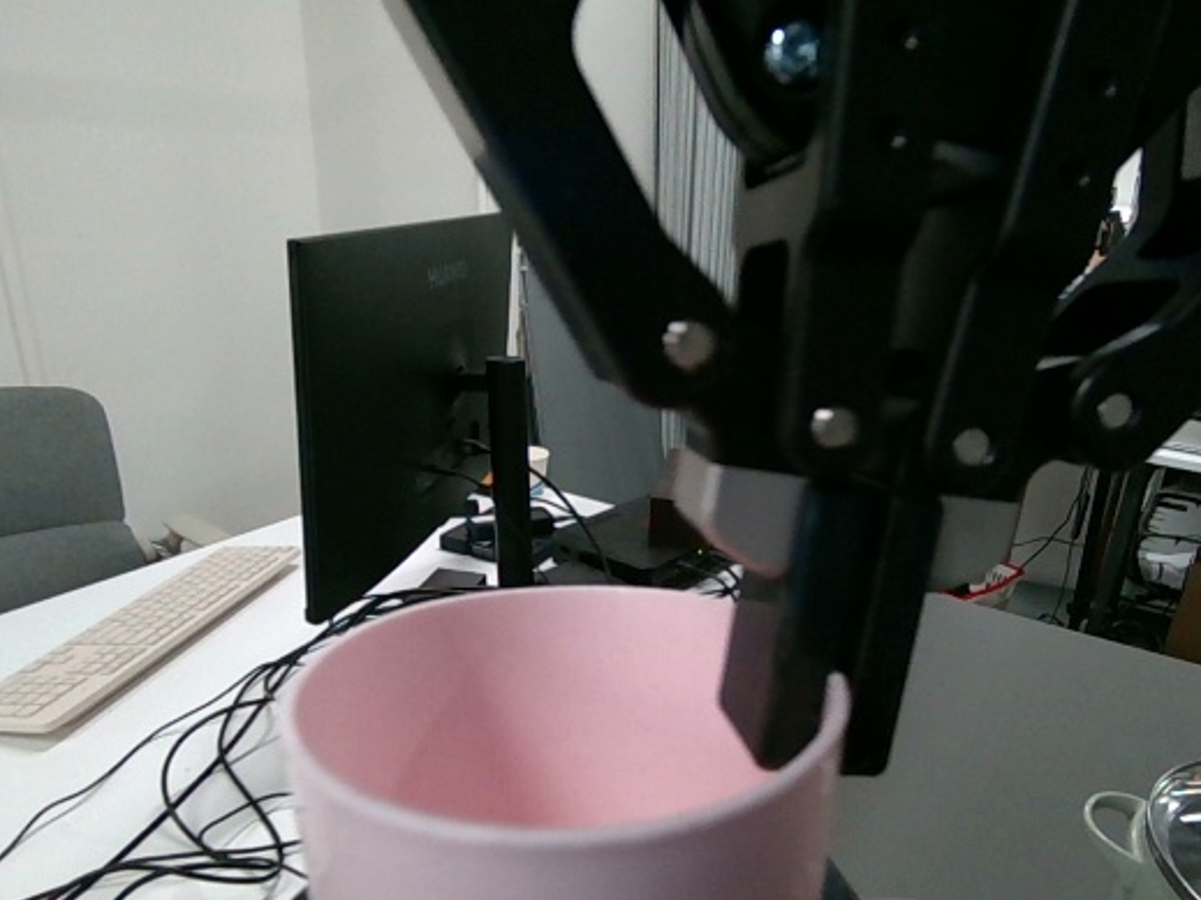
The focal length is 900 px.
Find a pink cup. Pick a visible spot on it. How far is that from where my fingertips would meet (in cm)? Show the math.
Where the fingertips would meet: pixel (592, 882), depth ≈ 16.4 cm
Pink cup: pixel (565, 887), depth ≈ 8.2 cm
Forward = object depth - fingertip depth = 8.2 - 16.4 = -8.2 cm
Right of the fingertips ≈ 0.3 cm
Down from the fingertips ≈ -3.1 cm
Straight-line distance = √(forward² + right² + down²) = √((-8.2)² + 0.3² + (-3.1)²) = 8.8 cm
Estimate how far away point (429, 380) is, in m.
0.90
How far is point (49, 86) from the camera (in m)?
1.92
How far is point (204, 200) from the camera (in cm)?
223.7
